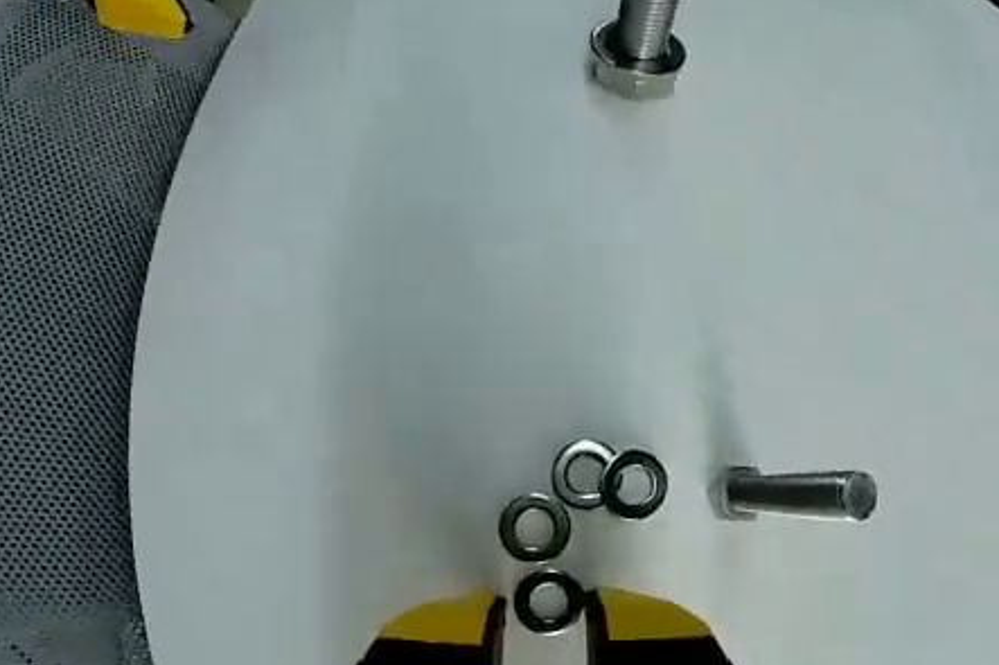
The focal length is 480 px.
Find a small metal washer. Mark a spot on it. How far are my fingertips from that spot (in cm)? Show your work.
Where the fingertips would meet: pixel (563, 580), depth ≈ 12.8 cm
Small metal washer: pixel (535, 501), depth ≈ 12.7 cm
Forward = object depth - fingertip depth = 12.7 - 12.8 = -0.1 cm
Right of the fingertips ≈ -0.8 cm
Down from the fingertips ≈ -2.4 cm
Total distance = √(forward² + right² + down²) = √((-0.1)² + (-0.8)² + (-2.4)²) = 2.5 cm
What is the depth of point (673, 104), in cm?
15.5
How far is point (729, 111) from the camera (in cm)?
15.5
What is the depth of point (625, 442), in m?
0.131
